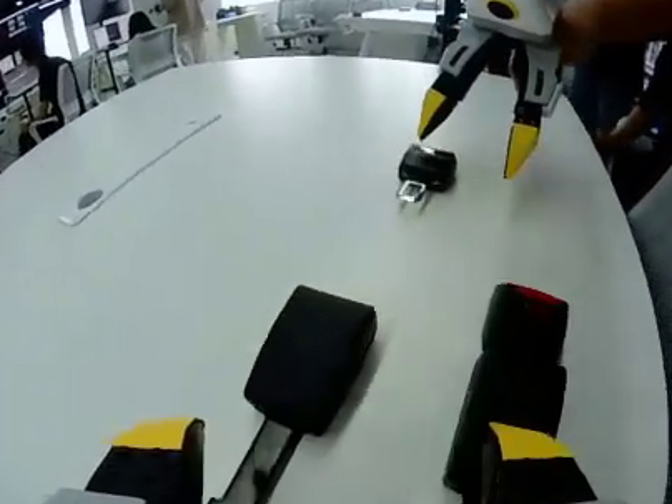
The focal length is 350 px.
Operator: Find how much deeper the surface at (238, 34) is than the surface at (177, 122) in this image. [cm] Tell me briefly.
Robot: 358.7 cm farther.
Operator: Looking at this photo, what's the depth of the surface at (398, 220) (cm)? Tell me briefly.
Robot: Roughly 29.5 cm from the viewpoint.
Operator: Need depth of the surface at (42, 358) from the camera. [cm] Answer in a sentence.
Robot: The surface at (42, 358) sits about 19.8 cm away.
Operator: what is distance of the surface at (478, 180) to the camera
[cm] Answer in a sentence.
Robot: It's about 33.8 cm away.
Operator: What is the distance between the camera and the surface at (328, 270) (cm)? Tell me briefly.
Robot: Looks like 25.6 cm.
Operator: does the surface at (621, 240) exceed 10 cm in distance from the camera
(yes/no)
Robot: Yes
